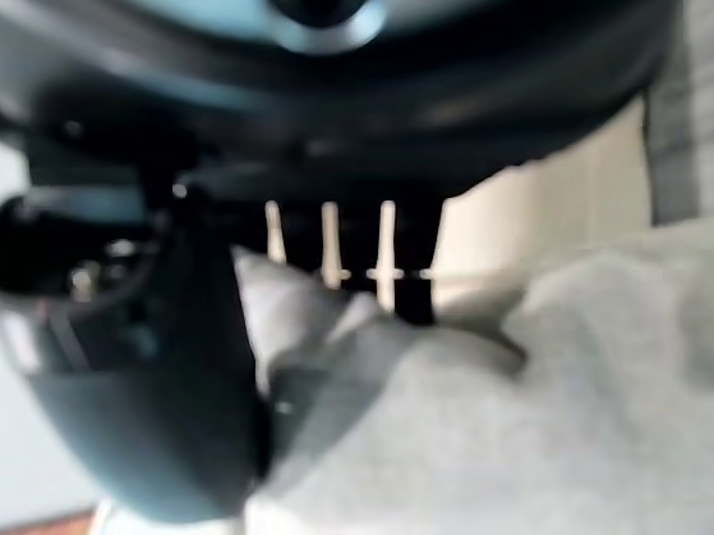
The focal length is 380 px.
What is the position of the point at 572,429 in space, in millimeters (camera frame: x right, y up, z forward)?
(43, -33, 76)

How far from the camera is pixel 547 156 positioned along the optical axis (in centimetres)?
7.0

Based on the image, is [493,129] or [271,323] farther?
[271,323]

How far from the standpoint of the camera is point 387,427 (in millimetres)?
80

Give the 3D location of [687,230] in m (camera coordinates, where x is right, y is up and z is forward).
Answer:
(0.096, 0.011, 0.113)

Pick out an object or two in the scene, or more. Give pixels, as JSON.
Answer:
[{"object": "cloth", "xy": [523, 437]}]

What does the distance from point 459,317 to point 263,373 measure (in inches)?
2.13

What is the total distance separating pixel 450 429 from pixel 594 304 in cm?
4.6

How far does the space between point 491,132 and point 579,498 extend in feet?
0.23

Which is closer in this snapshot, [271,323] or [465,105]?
[465,105]

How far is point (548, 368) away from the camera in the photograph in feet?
0.27

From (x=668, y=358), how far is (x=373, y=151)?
7.5cm

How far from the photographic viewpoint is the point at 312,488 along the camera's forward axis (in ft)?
0.26

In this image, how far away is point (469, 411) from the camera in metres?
0.08

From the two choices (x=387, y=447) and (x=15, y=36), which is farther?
(x=387, y=447)

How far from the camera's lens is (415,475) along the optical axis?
76 millimetres

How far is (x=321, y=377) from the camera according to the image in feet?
0.28

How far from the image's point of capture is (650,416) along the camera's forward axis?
0.248 feet
